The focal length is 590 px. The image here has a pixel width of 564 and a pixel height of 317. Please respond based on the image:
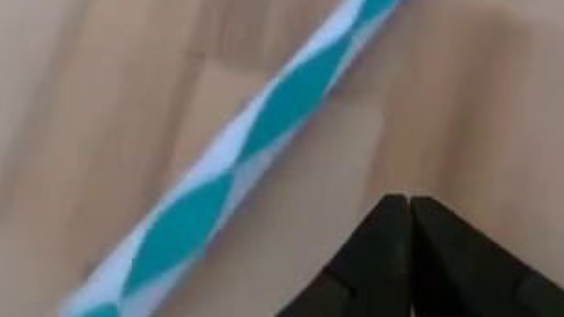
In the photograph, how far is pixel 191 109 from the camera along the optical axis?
0.419 feet

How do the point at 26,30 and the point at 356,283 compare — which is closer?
the point at 356,283

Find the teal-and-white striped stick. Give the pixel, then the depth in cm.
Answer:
[299, 92], 11.5 cm

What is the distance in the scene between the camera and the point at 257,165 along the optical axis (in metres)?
0.118

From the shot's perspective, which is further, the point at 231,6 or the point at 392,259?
the point at 231,6

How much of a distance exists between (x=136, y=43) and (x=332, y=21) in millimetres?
43

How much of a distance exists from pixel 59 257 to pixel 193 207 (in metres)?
0.034

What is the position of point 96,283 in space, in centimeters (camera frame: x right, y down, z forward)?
(-3.7, 2.5, 12.7)

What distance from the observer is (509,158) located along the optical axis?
0.113 metres

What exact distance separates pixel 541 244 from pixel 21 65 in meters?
0.116

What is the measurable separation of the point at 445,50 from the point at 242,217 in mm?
53

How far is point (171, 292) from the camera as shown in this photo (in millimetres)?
126

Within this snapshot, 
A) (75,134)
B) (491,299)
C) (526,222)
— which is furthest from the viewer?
(75,134)

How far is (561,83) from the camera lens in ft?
0.363

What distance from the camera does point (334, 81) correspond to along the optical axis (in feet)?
0.376

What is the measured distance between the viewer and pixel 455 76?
0.115 meters

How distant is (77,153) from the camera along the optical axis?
133 millimetres

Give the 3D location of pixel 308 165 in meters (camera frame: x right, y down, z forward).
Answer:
(0.006, 0.001, 0.119)
